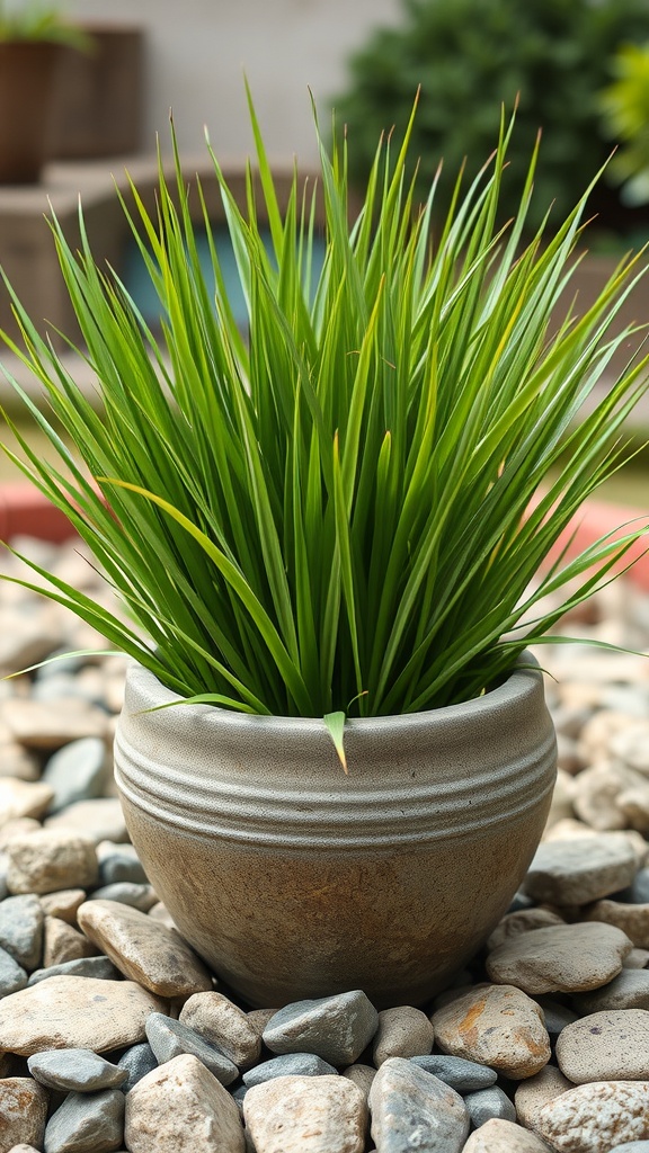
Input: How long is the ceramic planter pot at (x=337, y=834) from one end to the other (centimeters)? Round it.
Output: roughly 22 centimeters
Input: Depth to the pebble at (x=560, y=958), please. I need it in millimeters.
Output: roughly 1158 millimeters
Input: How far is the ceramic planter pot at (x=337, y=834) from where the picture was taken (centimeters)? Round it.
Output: roughly 106 centimeters
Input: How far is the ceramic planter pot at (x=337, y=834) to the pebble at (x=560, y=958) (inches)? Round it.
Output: roughly 7 inches
